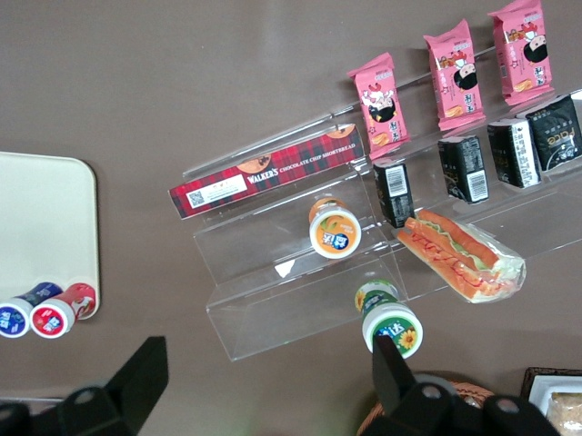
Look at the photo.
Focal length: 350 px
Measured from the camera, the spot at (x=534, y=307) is 57.1 cm away.
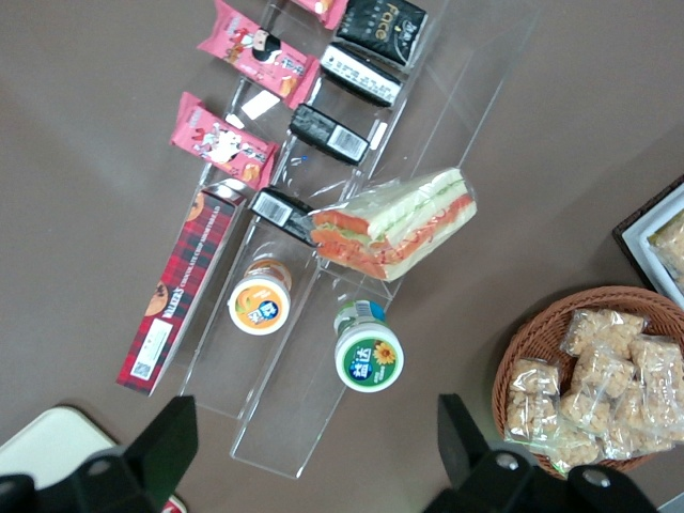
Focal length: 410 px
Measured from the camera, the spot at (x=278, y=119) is 49.7 cm away.
